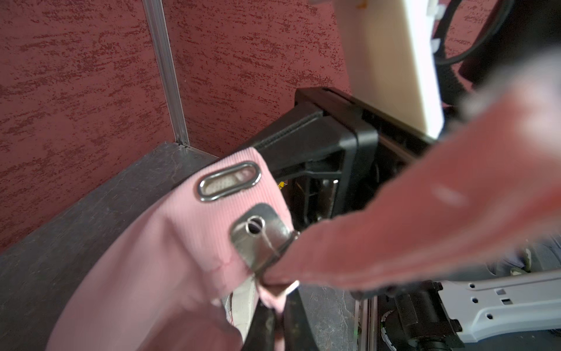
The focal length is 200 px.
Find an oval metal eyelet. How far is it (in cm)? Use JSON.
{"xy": [229, 182], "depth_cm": 8.5}
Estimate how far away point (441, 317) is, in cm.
27.2
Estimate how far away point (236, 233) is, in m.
0.079
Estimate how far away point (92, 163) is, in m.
0.504
